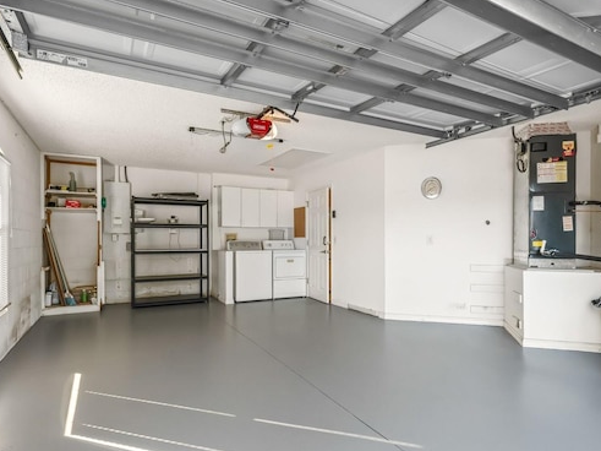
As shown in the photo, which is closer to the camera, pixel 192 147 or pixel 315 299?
pixel 192 147

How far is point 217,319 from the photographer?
4.88 m

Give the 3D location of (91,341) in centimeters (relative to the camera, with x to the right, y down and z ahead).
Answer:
(-229, 127, 380)

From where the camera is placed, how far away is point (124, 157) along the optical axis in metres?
5.59

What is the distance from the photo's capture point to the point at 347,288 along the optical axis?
5.53 meters

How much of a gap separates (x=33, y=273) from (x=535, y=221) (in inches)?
239

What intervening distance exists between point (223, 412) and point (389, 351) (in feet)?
6.01

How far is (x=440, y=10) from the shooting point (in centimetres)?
187

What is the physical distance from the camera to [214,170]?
663 centimetres

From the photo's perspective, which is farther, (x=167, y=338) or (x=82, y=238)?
(x=82, y=238)

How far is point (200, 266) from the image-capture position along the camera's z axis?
21.8ft

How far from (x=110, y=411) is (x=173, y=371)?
2.26 feet

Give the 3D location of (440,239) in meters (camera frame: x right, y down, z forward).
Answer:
(1.84, 0.19, 4.57)

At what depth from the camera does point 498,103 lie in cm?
303

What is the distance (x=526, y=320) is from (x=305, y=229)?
4103 millimetres

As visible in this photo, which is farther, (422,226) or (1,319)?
(422,226)

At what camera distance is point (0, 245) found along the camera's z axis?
321 centimetres

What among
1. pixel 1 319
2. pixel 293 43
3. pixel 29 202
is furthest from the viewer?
pixel 29 202

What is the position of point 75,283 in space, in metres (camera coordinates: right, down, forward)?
(-3.70, 0.97, 5.75)

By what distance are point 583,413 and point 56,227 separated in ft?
22.1

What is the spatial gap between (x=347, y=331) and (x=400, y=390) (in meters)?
1.65

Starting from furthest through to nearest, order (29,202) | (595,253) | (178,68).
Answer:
(29,202), (595,253), (178,68)

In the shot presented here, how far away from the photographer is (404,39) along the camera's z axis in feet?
7.19
